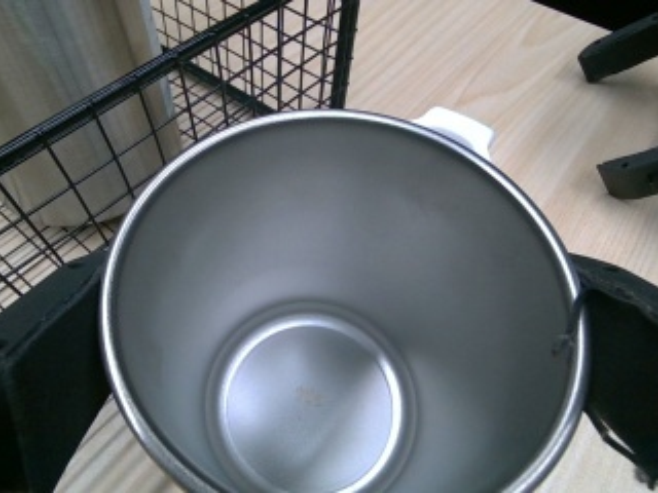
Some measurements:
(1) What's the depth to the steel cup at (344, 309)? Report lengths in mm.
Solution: Depth: 122 mm.
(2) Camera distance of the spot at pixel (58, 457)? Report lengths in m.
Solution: Roughly 0.065 m.
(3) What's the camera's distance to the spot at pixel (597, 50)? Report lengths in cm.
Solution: I'd estimate 27.7 cm.
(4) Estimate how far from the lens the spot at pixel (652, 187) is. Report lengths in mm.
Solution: Somewhere near 220 mm.
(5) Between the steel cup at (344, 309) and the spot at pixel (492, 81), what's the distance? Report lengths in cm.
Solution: approx 22.5 cm
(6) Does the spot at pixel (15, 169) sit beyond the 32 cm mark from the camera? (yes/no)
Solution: no
